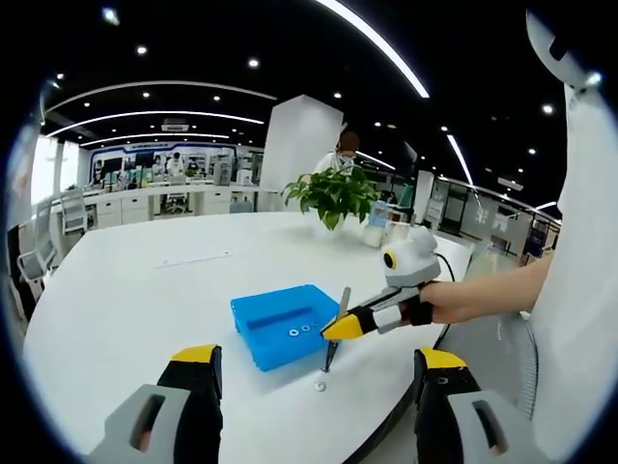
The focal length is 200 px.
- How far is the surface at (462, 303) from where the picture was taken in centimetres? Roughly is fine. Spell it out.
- Twenty-two centimetres.
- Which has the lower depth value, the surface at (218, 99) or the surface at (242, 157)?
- The surface at (218, 99).
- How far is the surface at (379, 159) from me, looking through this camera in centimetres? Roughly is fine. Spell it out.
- Four hundred fifty-three centimetres.
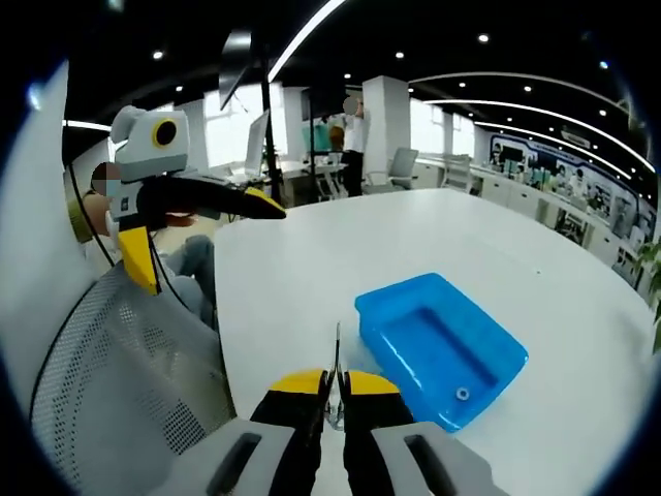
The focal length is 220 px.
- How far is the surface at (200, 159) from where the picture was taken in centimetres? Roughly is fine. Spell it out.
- Three hundred seven centimetres.
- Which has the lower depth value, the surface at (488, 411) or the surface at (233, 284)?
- The surface at (488, 411).
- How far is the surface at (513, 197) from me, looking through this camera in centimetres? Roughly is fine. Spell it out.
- One hundred sixty-seven centimetres.
